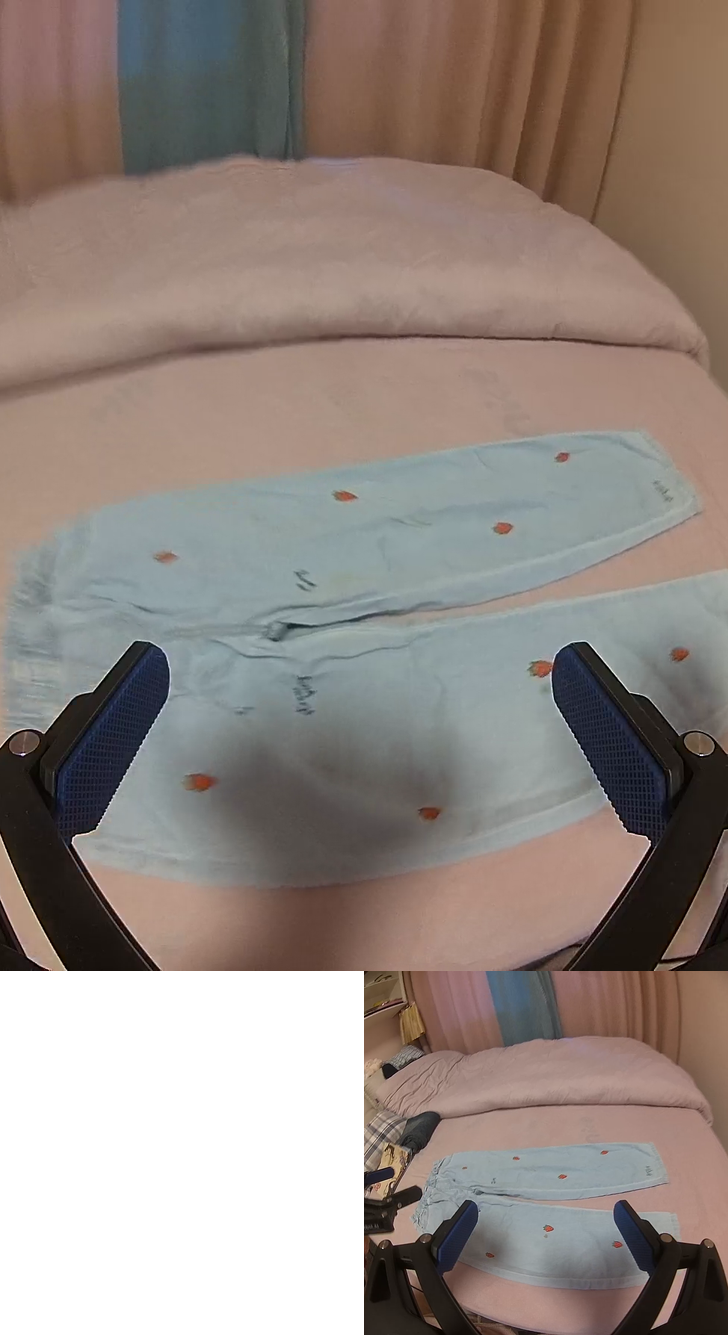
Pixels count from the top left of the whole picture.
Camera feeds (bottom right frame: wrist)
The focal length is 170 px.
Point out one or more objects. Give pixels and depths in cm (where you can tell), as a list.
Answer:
- dark rolled garment (419,1131): 62.4 cm
- printed cloth (393,1158)
- folded pink duvet (547,1080): 62.5 cm
- plaid cloth (370,1138)

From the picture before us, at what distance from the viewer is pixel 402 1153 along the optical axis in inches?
22.19

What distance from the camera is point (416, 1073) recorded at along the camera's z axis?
0.876 meters

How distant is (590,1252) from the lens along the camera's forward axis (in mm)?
291

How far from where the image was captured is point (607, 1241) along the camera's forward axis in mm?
298

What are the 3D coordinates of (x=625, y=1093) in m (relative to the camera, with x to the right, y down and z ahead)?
(0.277, -0.212, 0.538)

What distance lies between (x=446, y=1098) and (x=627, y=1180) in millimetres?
869

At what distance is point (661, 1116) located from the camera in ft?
1.631

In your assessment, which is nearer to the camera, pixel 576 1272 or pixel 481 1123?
pixel 576 1272

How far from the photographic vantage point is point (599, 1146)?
1.544 feet

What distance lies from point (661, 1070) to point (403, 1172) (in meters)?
1.187

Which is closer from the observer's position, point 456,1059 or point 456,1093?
point 456,1093

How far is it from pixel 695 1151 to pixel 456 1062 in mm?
1541

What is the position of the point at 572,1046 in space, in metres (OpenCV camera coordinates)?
(0.157, -0.634, 0.883)

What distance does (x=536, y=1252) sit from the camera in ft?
1.010

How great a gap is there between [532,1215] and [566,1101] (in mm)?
419

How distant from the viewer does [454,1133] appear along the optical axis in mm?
644

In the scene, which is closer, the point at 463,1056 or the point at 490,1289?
the point at 490,1289
